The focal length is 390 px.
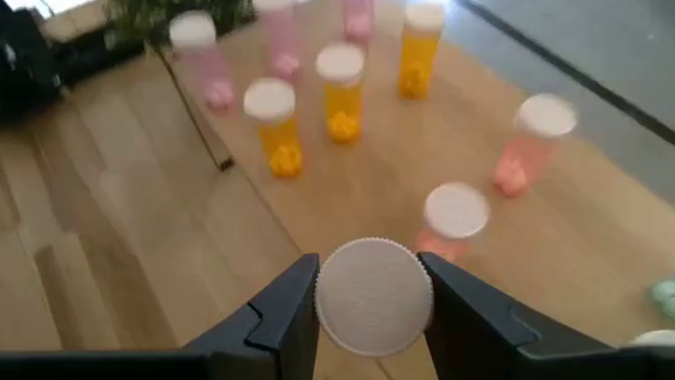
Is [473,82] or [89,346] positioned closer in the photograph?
[473,82]

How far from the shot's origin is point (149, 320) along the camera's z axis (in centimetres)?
35.5

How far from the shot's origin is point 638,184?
24.2cm

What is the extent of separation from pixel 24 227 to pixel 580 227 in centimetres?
51.2

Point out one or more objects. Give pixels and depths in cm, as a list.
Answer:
- white-capped bottle (374, 295): 8.5 cm

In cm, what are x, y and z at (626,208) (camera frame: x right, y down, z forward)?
(17.5, 1.1, 23.4)

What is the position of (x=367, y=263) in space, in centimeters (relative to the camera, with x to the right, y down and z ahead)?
(0.7, 1.7, 8.7)

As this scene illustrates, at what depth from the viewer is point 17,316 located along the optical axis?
0.36 m

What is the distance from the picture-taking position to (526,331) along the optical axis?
62 millimetres

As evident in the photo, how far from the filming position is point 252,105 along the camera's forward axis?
0.674ft

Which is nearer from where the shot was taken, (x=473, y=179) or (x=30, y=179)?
(x=473, y=179)

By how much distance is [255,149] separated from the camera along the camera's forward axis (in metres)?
0.27

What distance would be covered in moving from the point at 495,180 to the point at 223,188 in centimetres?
29.0

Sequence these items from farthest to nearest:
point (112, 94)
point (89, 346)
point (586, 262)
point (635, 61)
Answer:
point (635, 61)
point (112, 94)
point (89, 346)
point (586, 262)

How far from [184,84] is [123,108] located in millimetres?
247

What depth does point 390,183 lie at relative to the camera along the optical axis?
0.819 feet

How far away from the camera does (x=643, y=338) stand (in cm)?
19.3

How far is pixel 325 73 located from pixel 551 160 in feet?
0.52
